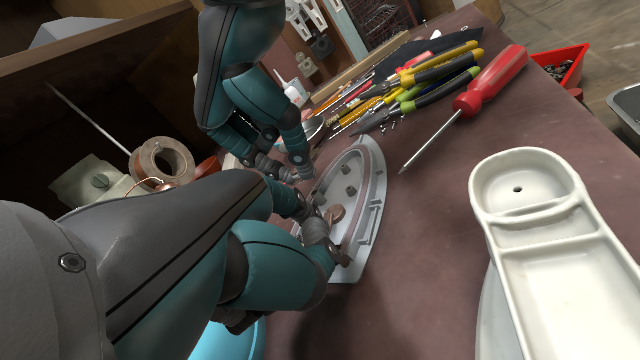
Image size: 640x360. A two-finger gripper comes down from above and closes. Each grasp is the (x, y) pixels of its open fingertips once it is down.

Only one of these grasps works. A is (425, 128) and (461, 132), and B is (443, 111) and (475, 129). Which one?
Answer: B

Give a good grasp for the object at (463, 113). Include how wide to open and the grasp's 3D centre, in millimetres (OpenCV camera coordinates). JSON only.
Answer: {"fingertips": [[445, 115], [485, 118]], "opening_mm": 43, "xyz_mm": [133, -58, 261]}

